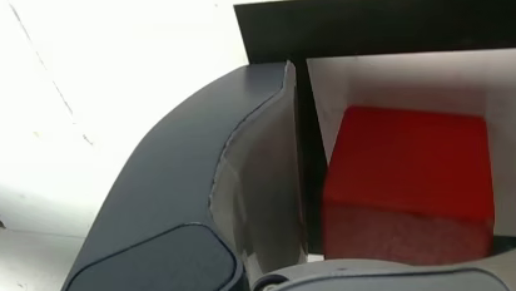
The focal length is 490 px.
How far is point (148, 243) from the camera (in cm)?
7.5
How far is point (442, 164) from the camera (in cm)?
12.5
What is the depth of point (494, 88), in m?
0.13
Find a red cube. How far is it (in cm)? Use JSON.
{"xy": [408, 190], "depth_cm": 11.9}
